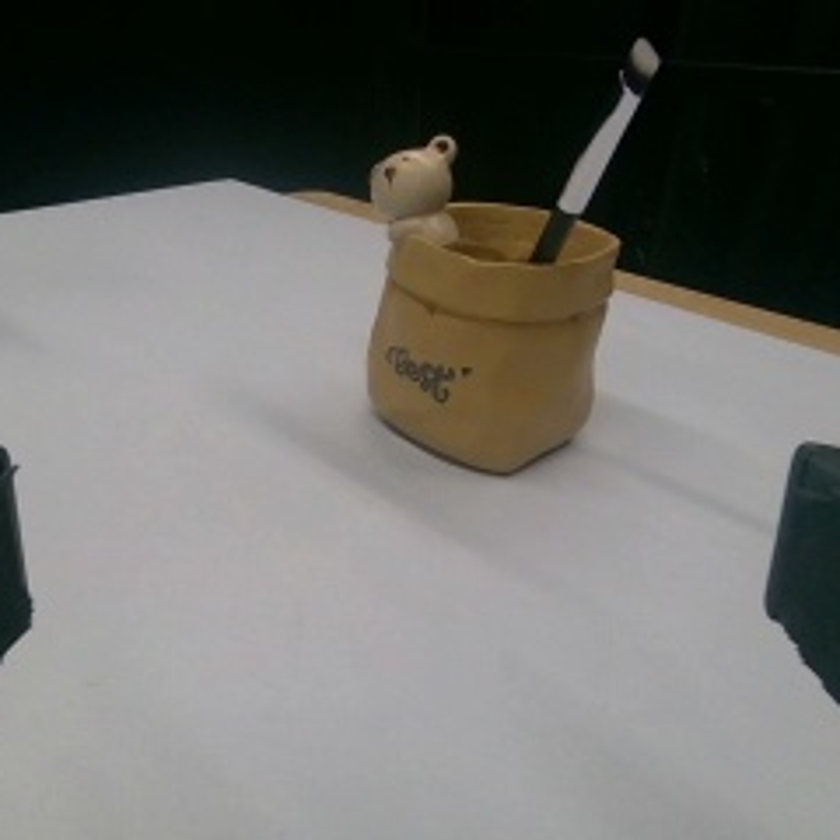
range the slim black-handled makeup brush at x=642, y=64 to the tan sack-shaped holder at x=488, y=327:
8.9 cm
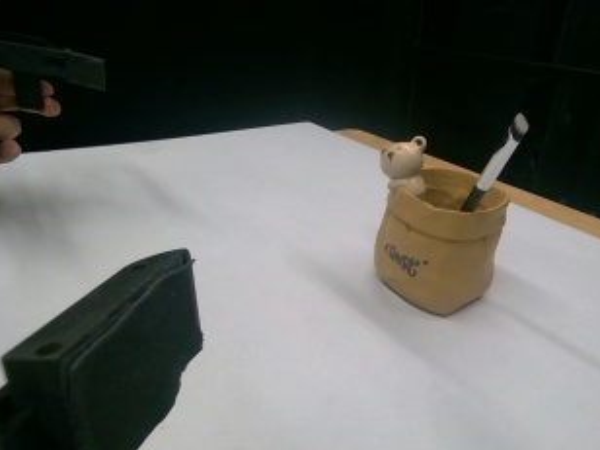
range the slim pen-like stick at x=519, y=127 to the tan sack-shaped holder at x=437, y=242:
8.8 cm
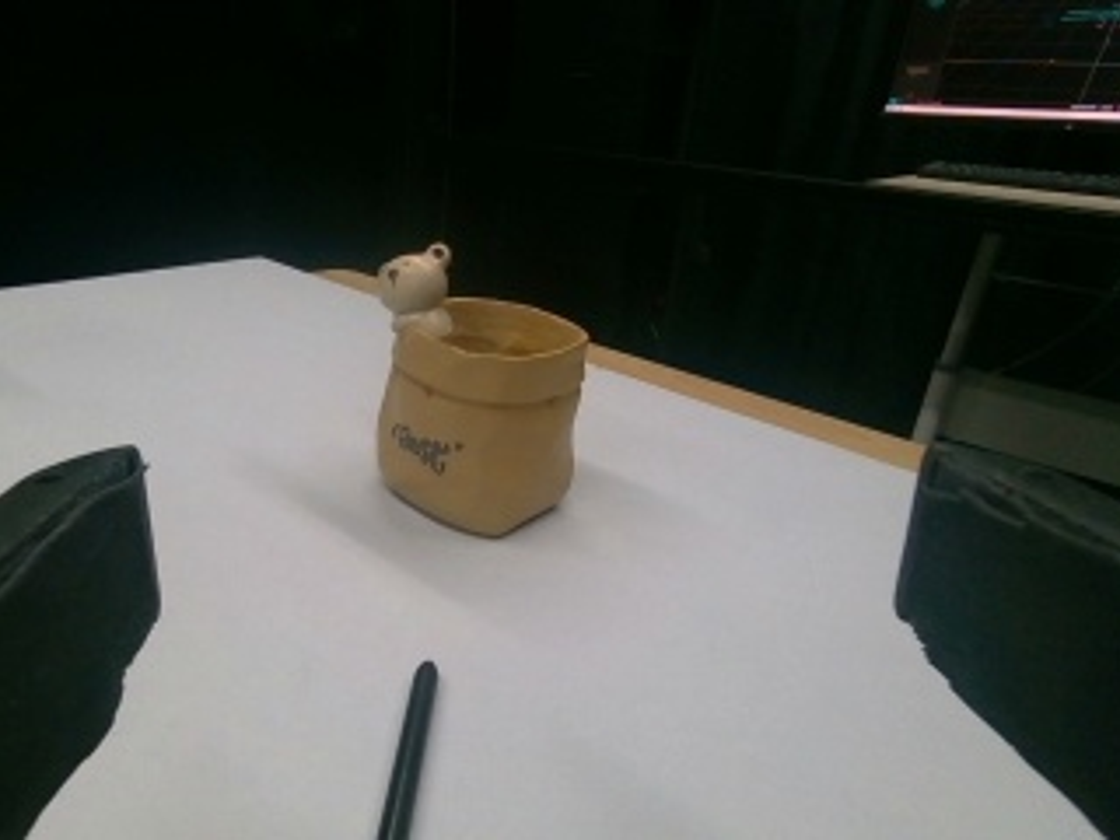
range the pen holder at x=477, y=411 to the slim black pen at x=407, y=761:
12.7 cm
